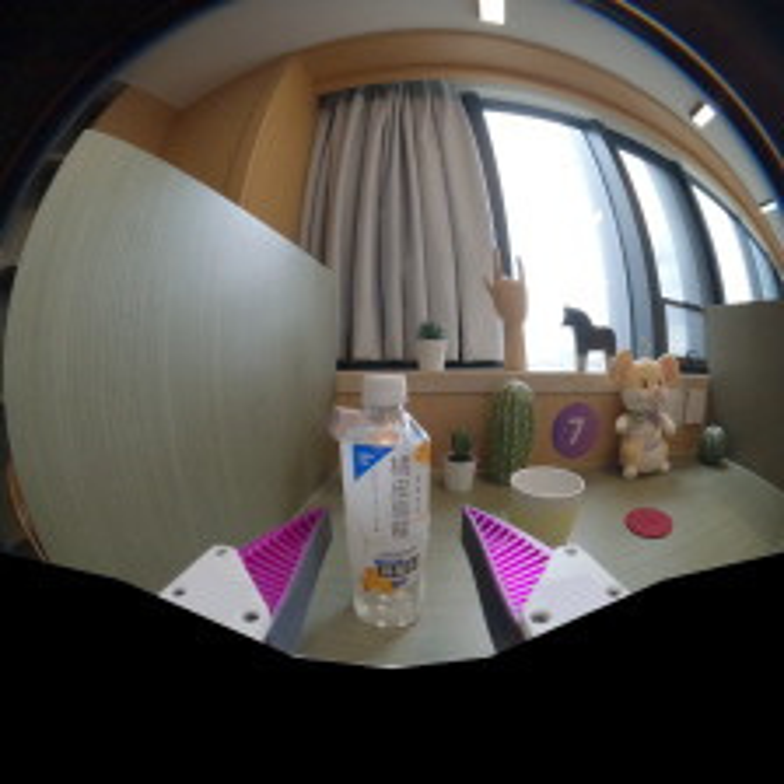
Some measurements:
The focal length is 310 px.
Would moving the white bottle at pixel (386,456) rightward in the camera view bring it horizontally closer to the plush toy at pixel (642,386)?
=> Yes.
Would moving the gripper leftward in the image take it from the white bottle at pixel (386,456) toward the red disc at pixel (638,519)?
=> No.
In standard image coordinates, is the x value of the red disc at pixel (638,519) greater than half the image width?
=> Yes.
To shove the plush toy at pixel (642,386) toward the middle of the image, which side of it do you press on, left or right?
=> Right.
